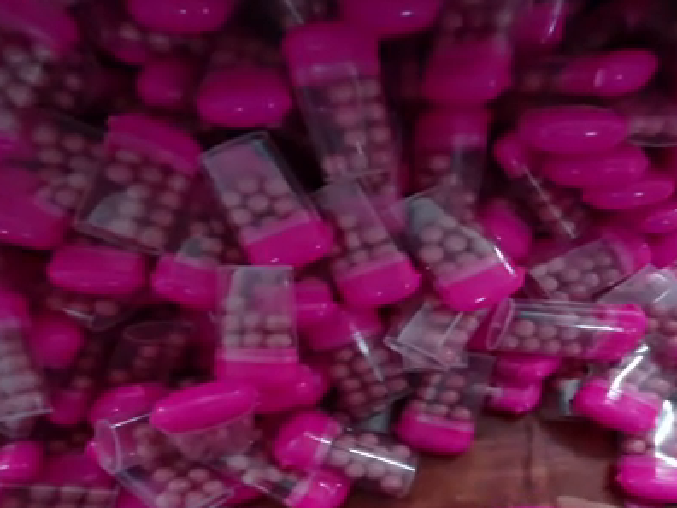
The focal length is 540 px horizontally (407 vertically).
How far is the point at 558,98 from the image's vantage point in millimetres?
233

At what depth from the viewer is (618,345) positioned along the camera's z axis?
0.246 m

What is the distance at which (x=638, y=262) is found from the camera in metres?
0.267

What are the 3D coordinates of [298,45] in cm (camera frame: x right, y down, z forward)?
(-1.4, -9.6, 22.8)

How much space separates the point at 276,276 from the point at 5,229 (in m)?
0.105

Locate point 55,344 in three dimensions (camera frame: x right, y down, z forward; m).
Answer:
(-0.120, 0.052, 0.227)

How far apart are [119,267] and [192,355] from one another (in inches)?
2.58

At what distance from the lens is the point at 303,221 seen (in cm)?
23.4

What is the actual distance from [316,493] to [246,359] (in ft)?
0.298

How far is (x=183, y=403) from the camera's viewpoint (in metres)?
0.191

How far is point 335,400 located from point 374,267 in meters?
0.097

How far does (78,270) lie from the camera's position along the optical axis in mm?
230

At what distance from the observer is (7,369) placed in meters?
0.211

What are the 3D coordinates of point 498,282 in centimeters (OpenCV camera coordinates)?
(6.9, 1.7, 23.4)

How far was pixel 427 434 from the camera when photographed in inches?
9.86

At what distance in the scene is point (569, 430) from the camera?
255 mm
